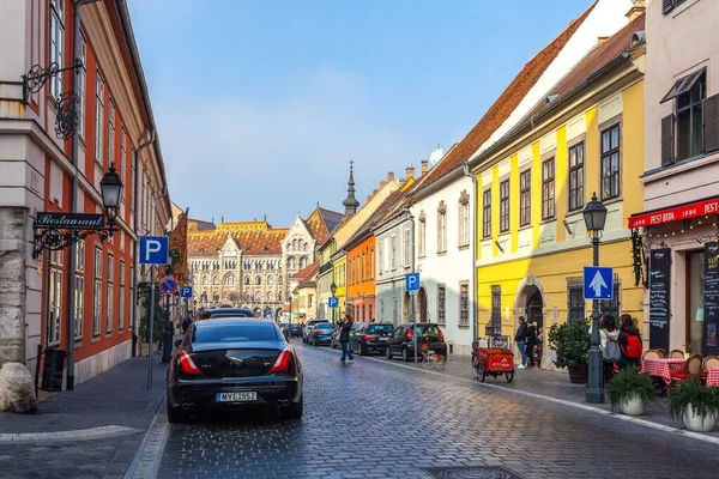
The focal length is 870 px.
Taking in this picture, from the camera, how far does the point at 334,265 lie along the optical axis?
79500 mm

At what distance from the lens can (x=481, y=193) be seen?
32.5 m

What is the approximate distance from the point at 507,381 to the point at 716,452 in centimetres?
1077

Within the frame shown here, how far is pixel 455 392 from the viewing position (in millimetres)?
17453

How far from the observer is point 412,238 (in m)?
43.7

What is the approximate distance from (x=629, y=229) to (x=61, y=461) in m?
14.4

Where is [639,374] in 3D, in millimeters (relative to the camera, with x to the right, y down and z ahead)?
(4199, 2023, 13055)

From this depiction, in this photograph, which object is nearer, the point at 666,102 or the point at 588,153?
the point at 666,102

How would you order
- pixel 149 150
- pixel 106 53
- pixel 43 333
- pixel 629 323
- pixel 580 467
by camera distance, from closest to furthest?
pixel 580 467 → pixel 43 333 → pixel 629 323 → pixel 106 53 → pixel 149 150

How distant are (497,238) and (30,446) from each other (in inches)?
885

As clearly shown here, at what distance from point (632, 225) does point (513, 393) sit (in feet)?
14.8

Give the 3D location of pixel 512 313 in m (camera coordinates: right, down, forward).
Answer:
(4.91, 2.37, 27.95)

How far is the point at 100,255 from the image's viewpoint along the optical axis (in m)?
21.3

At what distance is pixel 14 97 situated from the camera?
1255 cm

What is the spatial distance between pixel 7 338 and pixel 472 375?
43.7 ft

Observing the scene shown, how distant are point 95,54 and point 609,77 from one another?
39.2 ft

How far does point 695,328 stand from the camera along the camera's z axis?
1702 cm

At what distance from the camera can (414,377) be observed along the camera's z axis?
21844mm

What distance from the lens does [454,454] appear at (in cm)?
925

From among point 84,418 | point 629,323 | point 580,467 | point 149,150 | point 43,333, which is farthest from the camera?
point 149,150

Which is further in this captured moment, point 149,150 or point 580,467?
point 149,150

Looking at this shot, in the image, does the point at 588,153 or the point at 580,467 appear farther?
the point at 588,153

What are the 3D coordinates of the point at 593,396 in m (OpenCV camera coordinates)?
(4.08, 2.75, 15.16)
